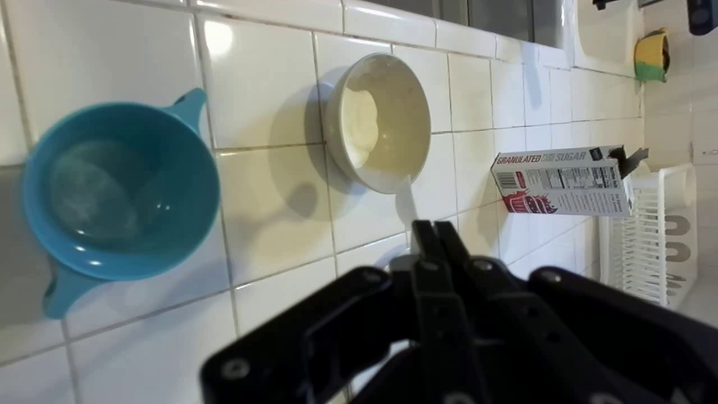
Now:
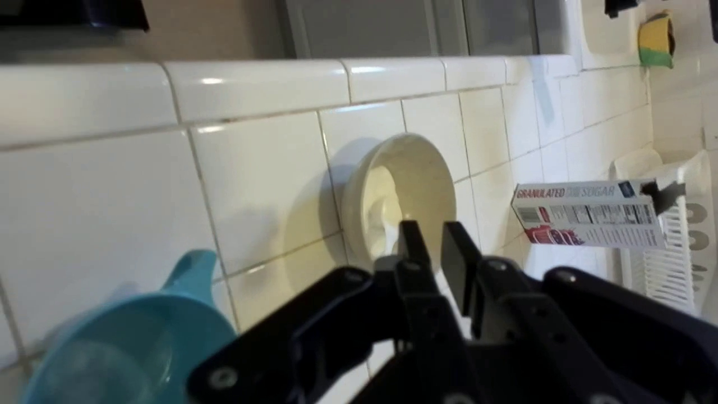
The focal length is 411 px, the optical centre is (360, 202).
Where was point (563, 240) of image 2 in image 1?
[537, 208]
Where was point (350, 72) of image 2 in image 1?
[345, 6]
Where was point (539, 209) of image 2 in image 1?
[516, 173]
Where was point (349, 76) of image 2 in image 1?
[344, 9]
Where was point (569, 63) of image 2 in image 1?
[561, 57]
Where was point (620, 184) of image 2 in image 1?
[591, 150]
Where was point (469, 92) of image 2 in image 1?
[457, 55]
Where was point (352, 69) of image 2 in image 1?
[348, 5]
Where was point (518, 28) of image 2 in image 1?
[516, 23]
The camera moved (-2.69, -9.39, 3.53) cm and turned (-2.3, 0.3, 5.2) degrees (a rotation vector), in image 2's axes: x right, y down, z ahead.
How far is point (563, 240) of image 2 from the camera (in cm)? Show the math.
Same point in image 1: (537, 208)
Lens distortion: small
Corrected for the turn = (537, 208) rotated by (2.3, -0.3, -5.2) degrees = (534, 176)
Parallax in y = 176 - 240 = -64 px
Pixels from centre = 176 - 202 = -26 px
Depth = (focal length · move down - pixels from centre · move ahead) / parallax = (411 · (-9.39) - (-26) · 3.53) / (-64) = (-3859.29 - (-91.78)) / (-64) = -3767.51 / (-64) = 58.9 cm
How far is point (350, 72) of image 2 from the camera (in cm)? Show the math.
Same point in image 1: (345, 6)
Lens distortion: small
Corrected for the turn = (345, 6) rotated by (2.3, -0.3, -5.2) degrees = (324, -12)
Parallax in y = -12 - 72 = -84 px
Pixels from centre = -12 - 202 = -214 px
Depth = (focal length · move down - pixels from centre · move ahead) / parallax = (411 · (-9.39) - (-214) · 3.53) / (-84) = (-3859.29 - (-755.42)) / (-84) = -3103.87 / (-84) = 37.0 cm
